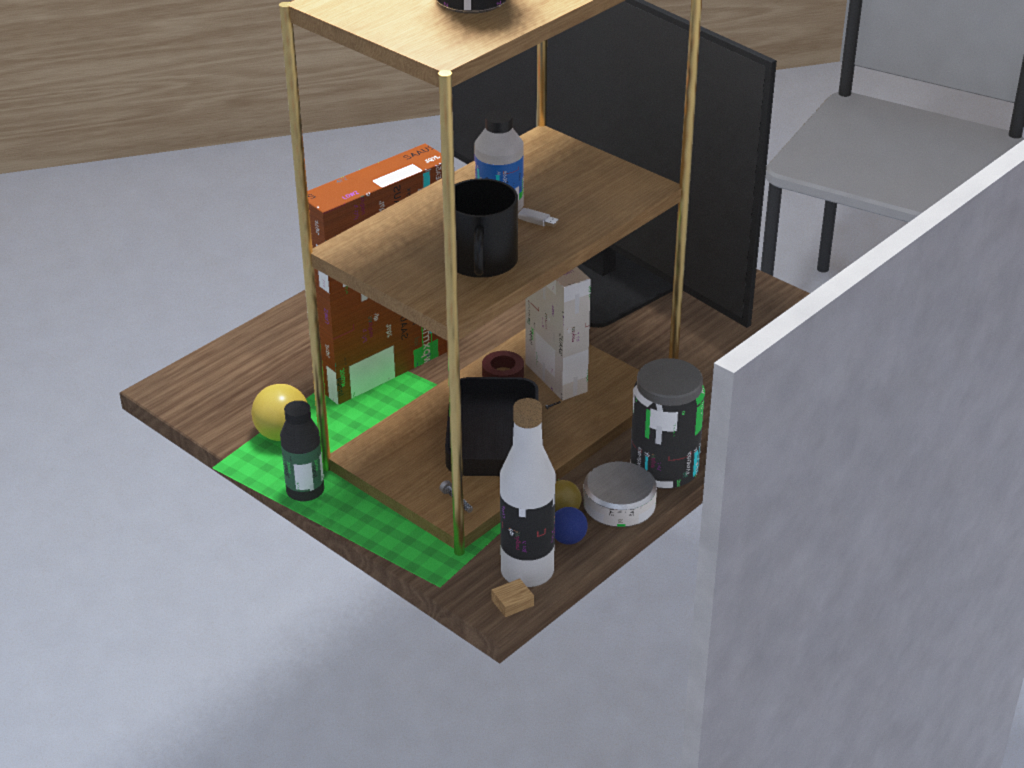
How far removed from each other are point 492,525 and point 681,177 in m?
0.46

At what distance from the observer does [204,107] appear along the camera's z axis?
4.50 m

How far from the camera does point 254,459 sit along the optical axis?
2.11m

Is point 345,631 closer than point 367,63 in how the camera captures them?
Yes

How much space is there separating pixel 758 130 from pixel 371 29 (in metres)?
0.56

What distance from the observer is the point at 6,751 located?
2.92 metres

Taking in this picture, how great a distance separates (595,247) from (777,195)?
171.3 cm

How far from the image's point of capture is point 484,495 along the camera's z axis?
203.0cm

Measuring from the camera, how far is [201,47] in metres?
4.40

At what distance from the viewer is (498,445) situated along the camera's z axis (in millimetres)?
2099

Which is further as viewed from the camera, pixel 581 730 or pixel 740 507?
pixel 581 730

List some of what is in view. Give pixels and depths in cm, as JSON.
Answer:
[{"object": "jar", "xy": [668, 421], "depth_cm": 199.8}]

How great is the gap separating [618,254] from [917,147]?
1.39 metres

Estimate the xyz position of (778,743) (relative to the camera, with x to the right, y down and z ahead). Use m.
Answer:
(0.281, 0.379, 1.831)

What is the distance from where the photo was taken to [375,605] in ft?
10.49

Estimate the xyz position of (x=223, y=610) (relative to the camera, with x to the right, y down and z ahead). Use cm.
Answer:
(-53.0, 41.6, 318.9)

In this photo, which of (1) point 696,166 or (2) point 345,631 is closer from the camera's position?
(1) point 696,166

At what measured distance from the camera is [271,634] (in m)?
3.14
